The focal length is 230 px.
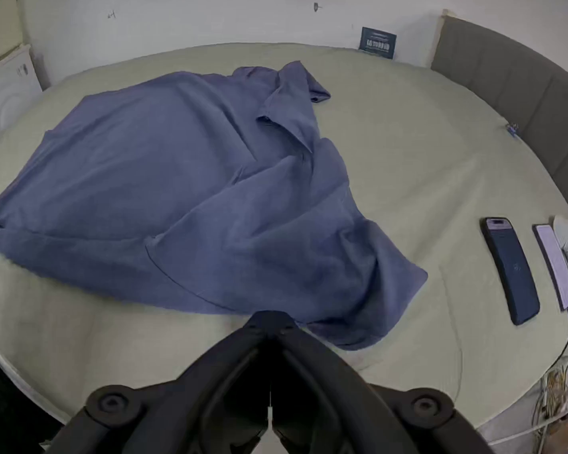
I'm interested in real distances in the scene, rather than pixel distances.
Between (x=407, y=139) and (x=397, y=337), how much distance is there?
0.293 m

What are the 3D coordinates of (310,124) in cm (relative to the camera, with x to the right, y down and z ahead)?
(3.7, -13.5, 27.8)

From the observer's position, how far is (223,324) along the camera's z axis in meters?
0.160

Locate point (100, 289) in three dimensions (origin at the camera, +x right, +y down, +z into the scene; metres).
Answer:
(-0.168, 0.061, 0.159)

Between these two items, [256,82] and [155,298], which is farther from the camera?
[256,82]

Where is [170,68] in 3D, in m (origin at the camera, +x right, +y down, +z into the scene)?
(-0.336, -0.467, 0.503)

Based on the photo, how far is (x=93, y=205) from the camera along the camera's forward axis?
194 millimetres

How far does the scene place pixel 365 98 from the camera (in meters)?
0.387

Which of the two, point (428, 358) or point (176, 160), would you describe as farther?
point (176, 160)

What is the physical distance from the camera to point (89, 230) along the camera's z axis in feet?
0.594

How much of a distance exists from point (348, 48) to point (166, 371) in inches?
46.72

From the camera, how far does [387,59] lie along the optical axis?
680 millimetres

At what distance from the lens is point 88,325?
0.146 m

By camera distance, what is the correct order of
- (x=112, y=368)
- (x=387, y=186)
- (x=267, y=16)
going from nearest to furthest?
(x=112, y=368) < (x=387, y=186) < (x=267, y=16)

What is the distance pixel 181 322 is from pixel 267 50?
82.8 cm

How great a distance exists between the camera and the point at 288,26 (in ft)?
2.352

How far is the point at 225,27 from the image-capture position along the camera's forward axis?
27.57 inches

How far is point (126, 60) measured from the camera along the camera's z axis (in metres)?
0.718

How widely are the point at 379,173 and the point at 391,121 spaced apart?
0.516 ft

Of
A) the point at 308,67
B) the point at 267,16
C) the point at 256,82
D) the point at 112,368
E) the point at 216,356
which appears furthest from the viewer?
the point at 267,16

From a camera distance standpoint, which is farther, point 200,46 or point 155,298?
point 200,46

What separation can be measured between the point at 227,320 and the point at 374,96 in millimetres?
479

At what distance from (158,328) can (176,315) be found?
2.1 cm
